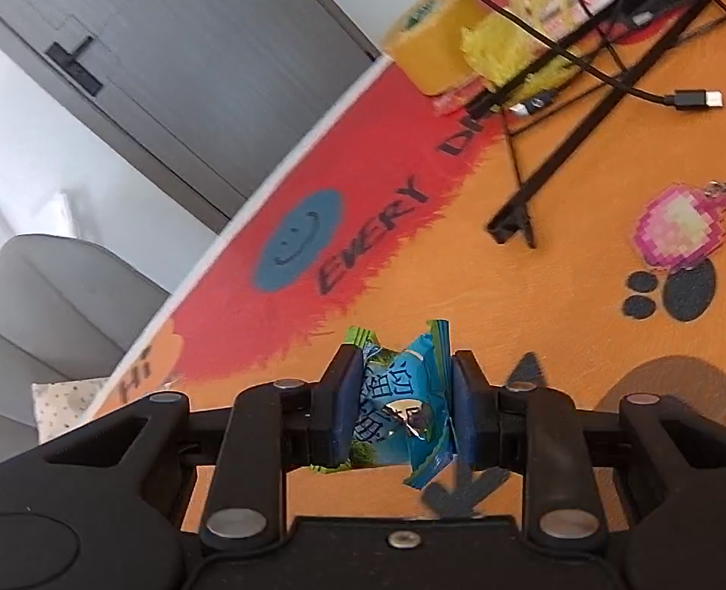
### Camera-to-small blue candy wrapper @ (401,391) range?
128 mm.

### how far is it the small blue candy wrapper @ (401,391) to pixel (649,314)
122 mm.

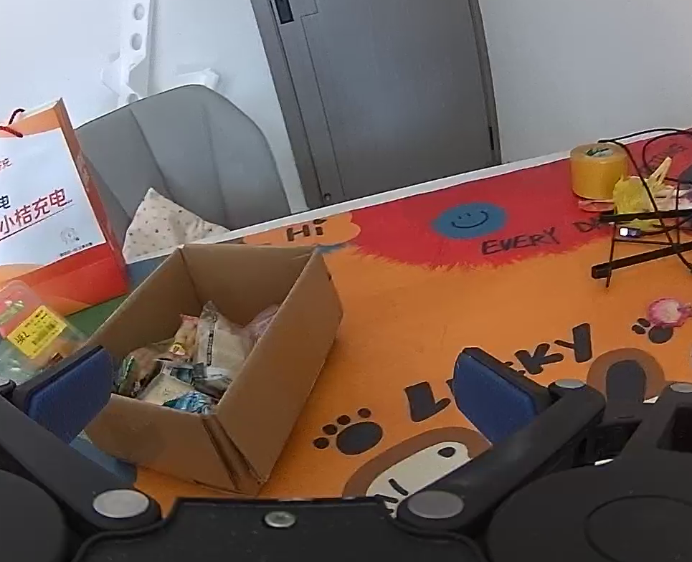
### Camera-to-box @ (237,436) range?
333 mm.

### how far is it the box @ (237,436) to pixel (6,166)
456 mm.

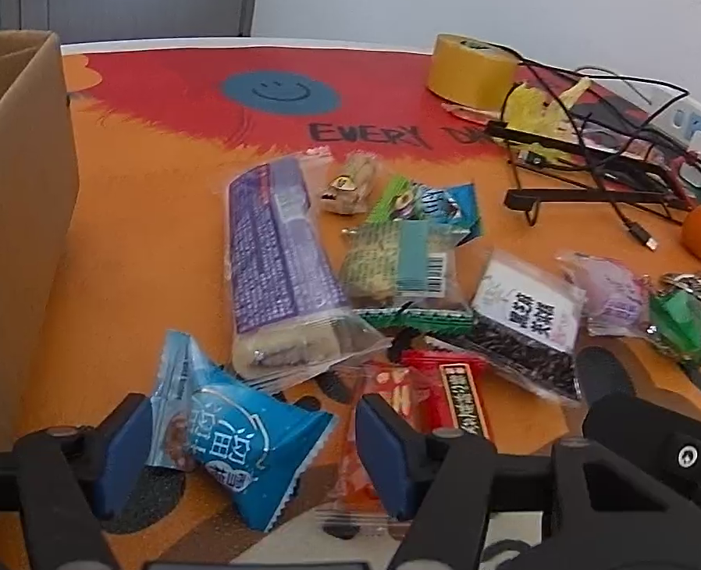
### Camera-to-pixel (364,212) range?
318 mm.

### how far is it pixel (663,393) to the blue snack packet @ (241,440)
221 mm.

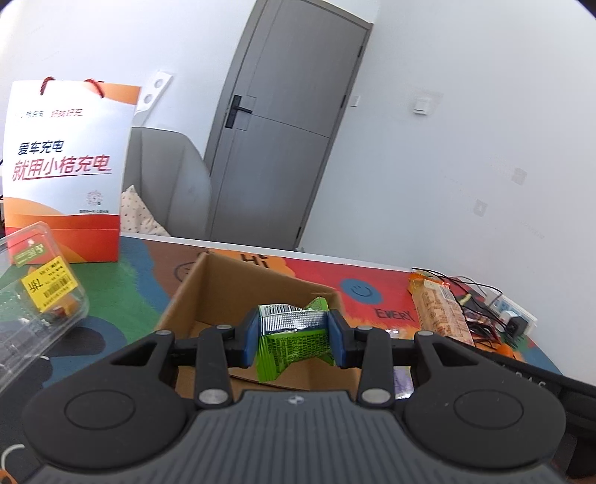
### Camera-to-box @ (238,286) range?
298 mm.

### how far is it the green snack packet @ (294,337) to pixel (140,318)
255 mm.

